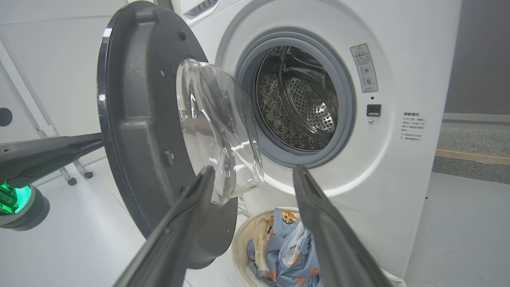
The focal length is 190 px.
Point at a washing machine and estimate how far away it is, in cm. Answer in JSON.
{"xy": [335, 65], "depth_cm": 35.8}
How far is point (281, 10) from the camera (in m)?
0.383
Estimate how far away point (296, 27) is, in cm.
37.9
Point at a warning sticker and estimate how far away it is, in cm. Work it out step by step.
Location: (360, 52)
Edges: (358, 45), (371, 91)
Size in the image = √((371 − 358)² + (91 − 45)²) = 48 px
True size ≈ 8.2 cm
Distance from the camera = focal length × true size ÷ size in the image = 190 × 8.2 ÷ 48 = 32.5 cm
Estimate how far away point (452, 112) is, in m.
0.959
